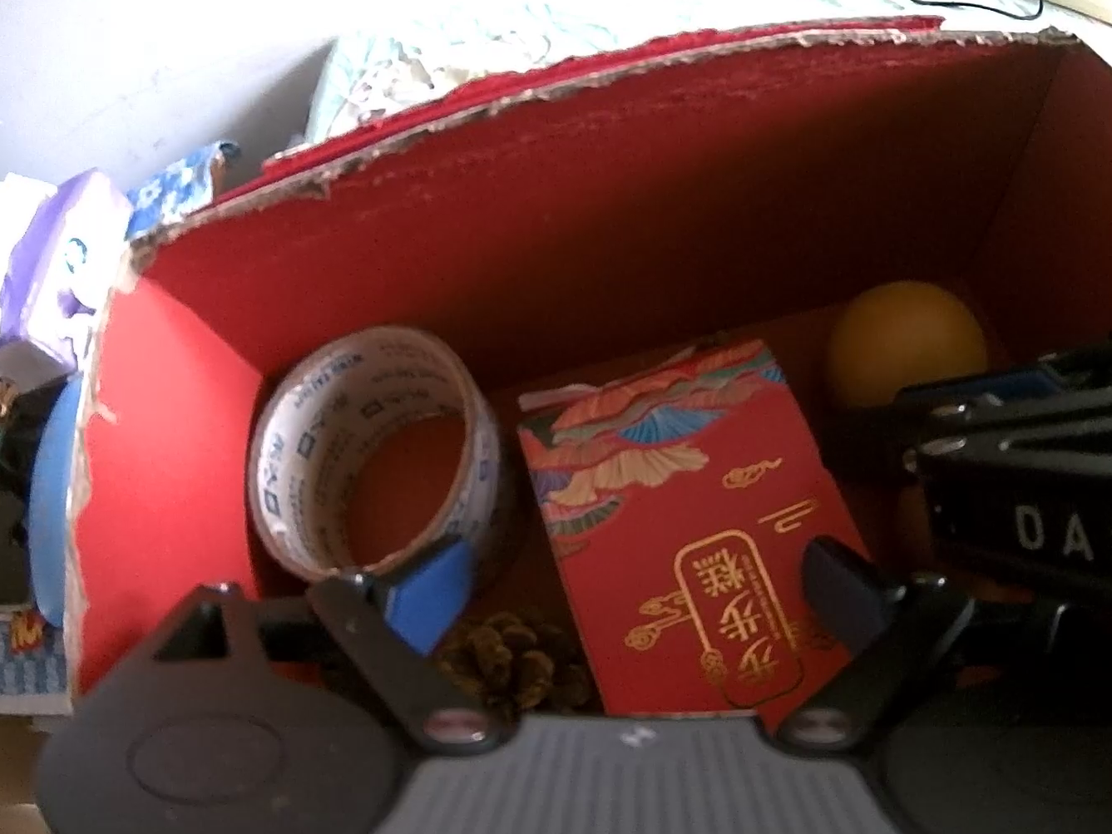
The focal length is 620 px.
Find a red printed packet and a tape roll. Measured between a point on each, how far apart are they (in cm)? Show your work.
Red printed packet: at (685, 489), depth ≈ 17.1 cm
Tape roll: at (380, 380), depth ≈ 20.7 cm
Gap across the image ≈ 11.0 cm
Depth gap = 20.7 - 17.1 = 3.6 cm
Total distance = √(gap across the image² + depth gap²) = √(11.0² + 3.6²) = 11.6 cm
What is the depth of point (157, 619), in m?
0.107
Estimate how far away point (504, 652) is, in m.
0.156
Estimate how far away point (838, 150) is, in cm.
16.8
